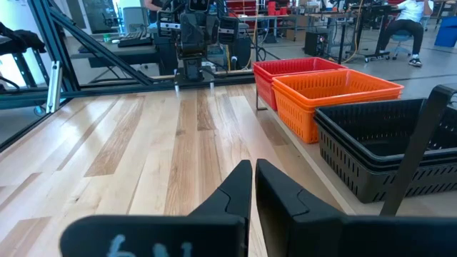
The red basket near (288, 65) within 20 centimeters of the fingers' ends?
a. Yes b. No

b. No

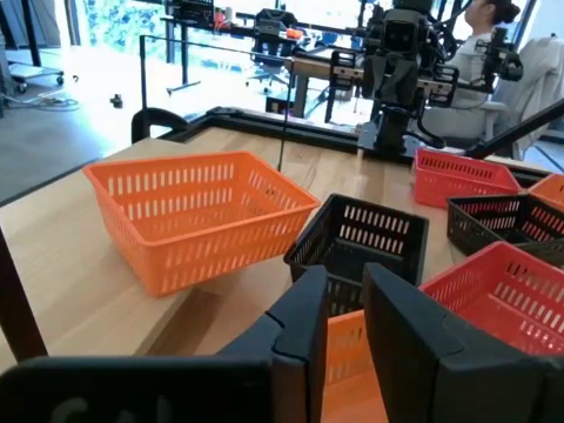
The orange basket near (228, 193) within 16 centimeters of the fingers' ends?
a. No b. Yes

a. No

